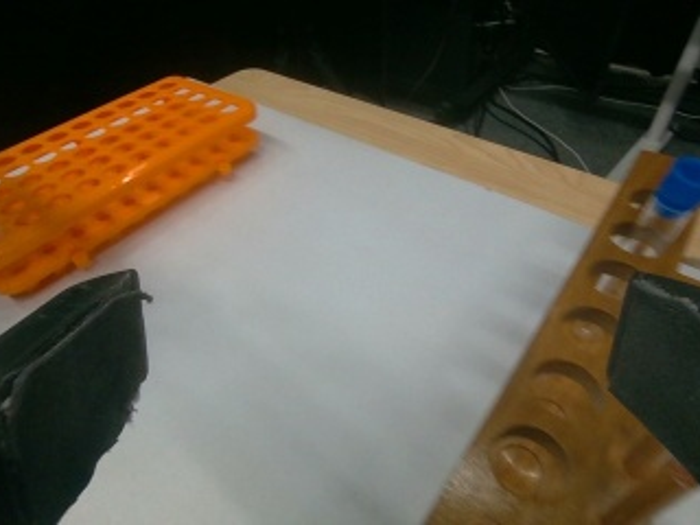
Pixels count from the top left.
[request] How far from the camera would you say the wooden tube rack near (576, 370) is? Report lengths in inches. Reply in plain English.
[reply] From the lens, the wooden tube rack near (576, 370) is about 6.5 inches away.
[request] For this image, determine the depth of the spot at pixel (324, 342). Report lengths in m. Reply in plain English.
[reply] The z-distance from the camera to the spot at pixel (324, 342) is 0.281 meters.
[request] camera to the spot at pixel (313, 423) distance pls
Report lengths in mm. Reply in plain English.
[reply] The range from the camera to the spot at pixel (313, 423) is 245 millimeters.
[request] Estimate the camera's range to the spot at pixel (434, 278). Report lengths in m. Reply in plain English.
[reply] The spot at pixel (434, 278) appears at a camera distance of 0.314 meters.
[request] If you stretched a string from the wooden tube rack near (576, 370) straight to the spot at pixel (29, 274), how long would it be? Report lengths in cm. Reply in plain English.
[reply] The Euclidean distance from the wooden tube rack near (576, 370) to the spot at pixel (29, 274) measures 32.4 centimeters.
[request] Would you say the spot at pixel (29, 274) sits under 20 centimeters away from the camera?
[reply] no
